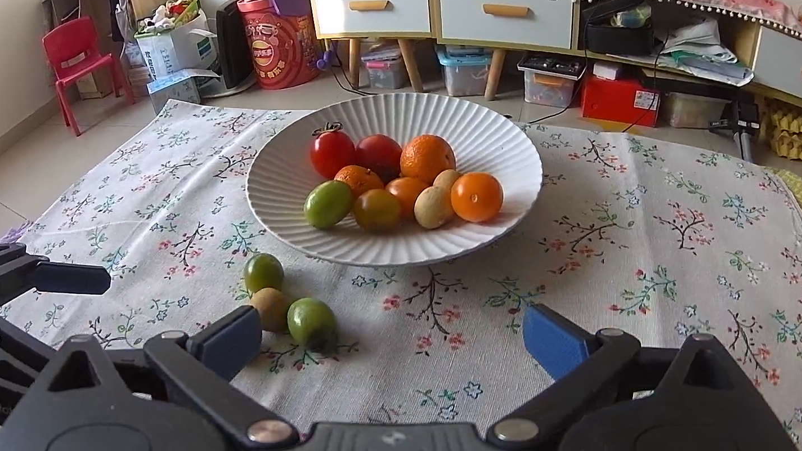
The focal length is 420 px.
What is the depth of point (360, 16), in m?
1.138
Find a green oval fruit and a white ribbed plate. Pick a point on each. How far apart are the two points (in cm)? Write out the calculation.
Green oval fruit: at (327, 204), depth ≈ 25.8 cm
White ribbed plate: at (484, 140), depth ≈ 32.6 cm
Gap across the image ≈ 12.5 cm
Depth gap = 32.6 − 25.8 = 6.8 cm
Straight-line distance = √(gap across the image² + depth gap²) = √(12.5² + 6.8²) = 14.2 cm
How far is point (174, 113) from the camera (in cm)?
52.2
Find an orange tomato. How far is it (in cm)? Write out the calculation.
Location: (478, 196)
Opposite edges: (451, 197), (502, 197)
Span in the image = 502 − 451 = 51 px
Physical span ≈ 3.1 cm
Depth = focal length × physical span / span in the image = 420 × 3.1 / 51 = 25.5 cm
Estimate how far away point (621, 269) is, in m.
0.235
